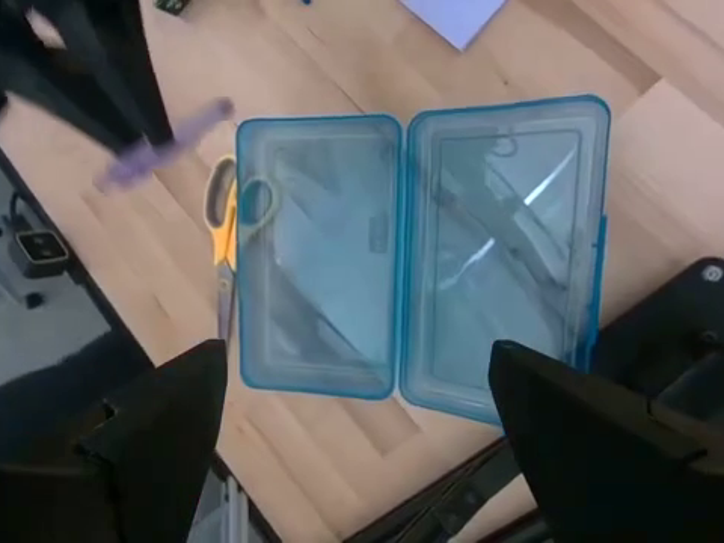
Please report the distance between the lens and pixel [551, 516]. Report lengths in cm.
Looks like 8.8 cm.
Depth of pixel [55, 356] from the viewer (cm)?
Around 180.2 cm.
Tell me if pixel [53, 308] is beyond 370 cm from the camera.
No
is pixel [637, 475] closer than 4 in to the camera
Yes
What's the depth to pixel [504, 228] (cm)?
34.3 cm from the camera.
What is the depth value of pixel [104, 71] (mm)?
Looks like 181 mm.
